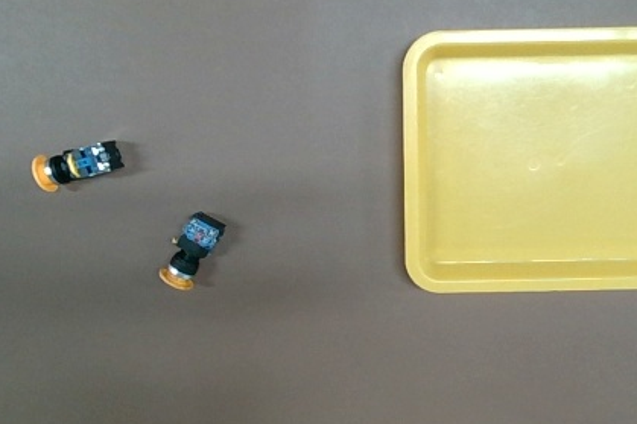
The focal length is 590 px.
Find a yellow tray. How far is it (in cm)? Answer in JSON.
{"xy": [572, 152], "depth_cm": 61.9}
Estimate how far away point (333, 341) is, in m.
0.670
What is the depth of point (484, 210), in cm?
63.4
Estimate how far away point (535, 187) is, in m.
0.628
